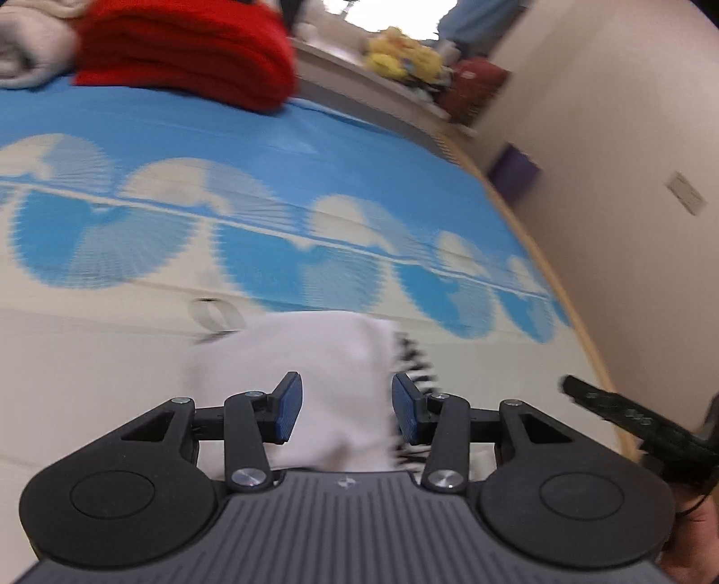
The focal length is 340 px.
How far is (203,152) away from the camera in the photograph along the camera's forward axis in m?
0.516

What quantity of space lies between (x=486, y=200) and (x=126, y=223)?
112.0 cm

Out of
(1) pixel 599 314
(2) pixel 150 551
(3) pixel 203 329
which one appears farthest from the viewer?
(1) pixel 599 314

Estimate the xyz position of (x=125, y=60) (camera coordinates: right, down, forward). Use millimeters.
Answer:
(-511, -539, 476)

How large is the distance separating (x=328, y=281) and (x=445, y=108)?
131.3 centimetres

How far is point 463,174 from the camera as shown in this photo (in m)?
1.177

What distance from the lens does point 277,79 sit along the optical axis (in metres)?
0.652

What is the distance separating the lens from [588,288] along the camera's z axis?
3.588ft

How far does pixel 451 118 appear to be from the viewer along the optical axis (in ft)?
4.378

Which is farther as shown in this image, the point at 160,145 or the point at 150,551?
the point at 160,145

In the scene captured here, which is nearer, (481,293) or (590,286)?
(481,293)

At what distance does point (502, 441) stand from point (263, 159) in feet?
2.078

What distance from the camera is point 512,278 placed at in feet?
2.668

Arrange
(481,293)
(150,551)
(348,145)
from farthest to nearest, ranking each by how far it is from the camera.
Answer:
(348,145) > (481,293) > (150,551)

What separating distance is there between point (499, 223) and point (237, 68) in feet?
2.995

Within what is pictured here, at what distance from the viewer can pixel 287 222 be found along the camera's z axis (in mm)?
507

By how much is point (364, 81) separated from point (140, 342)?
4.182 feet

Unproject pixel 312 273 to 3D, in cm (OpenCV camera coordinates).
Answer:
(-5.3, -3.6, 46.5)

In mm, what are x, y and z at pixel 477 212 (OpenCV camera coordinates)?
(401, -274, 980)

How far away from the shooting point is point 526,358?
60.5cm

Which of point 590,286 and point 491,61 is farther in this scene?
point 491,61

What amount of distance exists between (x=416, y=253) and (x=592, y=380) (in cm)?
60.3

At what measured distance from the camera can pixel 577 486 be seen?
0.158 ft
